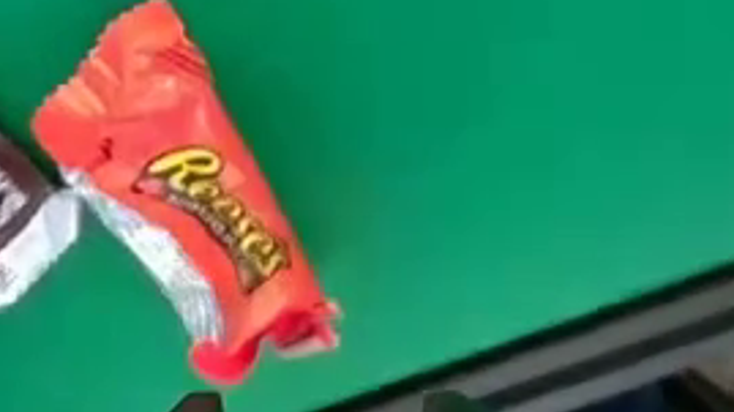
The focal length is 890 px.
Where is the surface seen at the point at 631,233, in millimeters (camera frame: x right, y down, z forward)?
(58, 7, 211)

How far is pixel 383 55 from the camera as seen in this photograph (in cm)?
18.5

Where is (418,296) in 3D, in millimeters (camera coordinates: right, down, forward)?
(11, 21, 204)

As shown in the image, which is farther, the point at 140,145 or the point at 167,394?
the point at 167,394

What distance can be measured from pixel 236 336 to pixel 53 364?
0.048 m

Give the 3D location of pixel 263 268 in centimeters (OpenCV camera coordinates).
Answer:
(-2.0, 1.2, 17.0)

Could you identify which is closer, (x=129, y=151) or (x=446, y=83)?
(x=129, y=151)

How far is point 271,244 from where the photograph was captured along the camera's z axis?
169mm

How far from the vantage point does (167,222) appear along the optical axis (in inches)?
6.52

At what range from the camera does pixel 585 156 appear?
7.95 inches

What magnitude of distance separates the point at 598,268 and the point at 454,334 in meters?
0.036

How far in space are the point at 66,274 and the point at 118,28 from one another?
0.178 ft

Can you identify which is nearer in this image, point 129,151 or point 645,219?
point 129,151

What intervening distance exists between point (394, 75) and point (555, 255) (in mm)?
57

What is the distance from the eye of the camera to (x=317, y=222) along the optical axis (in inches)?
7.60

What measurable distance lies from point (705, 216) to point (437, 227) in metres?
0.062

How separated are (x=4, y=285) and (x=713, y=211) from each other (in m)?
0.157

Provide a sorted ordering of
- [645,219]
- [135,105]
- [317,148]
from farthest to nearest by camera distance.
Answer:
[645,219] > [317,148] > [135,105]

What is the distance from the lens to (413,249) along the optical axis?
0.200 meters

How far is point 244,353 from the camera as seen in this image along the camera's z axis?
0.573 feet

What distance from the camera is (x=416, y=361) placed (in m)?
0.210

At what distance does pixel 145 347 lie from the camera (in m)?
0.193

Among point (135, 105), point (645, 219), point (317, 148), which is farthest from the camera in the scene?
point (645, 219)
